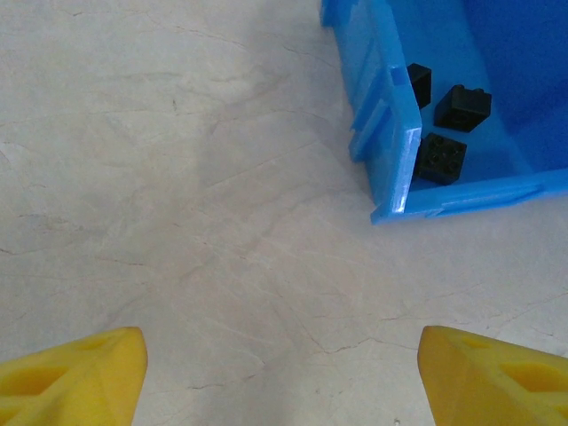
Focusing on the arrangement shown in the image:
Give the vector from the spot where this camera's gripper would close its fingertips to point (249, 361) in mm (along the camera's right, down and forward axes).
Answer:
(-22, 74, 165)

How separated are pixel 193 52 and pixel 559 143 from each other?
300 millimetres

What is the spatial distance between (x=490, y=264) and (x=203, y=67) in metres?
0.30

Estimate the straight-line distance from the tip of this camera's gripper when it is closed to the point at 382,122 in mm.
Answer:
170

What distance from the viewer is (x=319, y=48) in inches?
12.64

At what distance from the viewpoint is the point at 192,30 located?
12.73 inches

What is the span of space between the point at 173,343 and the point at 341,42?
28.7 cm

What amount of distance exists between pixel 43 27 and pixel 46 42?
1.6 cm

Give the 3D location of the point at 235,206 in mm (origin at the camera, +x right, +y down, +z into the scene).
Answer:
(-35, -6, 285)

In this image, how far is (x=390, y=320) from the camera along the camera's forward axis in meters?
0.27

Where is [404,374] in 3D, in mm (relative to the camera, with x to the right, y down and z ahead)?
(93, 119, 258)

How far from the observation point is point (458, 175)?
0.27 metres

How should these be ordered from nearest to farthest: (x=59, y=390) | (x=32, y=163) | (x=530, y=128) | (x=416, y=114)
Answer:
(x=59, y=390), (x=416, y=114), (x=530, y=128), (x=32, y=163)

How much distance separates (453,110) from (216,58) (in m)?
0.21

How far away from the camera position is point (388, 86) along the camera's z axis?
0.19 m

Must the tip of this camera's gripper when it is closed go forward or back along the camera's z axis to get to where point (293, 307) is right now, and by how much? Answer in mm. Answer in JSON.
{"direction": "forward", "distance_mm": 175}

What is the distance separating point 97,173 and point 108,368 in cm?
25.3

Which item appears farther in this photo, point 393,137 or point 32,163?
point 32,163

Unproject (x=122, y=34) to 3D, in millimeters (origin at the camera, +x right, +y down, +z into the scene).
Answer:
(-146, -168, 321)

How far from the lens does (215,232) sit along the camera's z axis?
280 mm

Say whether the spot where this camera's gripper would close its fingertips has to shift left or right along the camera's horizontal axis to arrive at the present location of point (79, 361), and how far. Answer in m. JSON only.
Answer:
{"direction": "left", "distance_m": 0.042}

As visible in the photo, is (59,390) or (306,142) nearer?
(59,390)

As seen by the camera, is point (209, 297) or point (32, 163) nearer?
point (209, 297)

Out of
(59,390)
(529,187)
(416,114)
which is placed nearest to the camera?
(59,390)

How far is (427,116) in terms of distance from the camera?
0.30 meters

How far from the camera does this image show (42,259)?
27.2 cm

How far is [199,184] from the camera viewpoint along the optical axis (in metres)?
0.29
